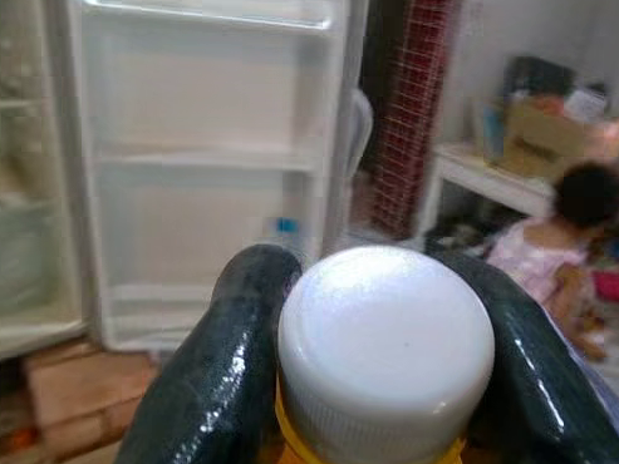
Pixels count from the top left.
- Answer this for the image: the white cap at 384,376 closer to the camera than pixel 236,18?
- Yep
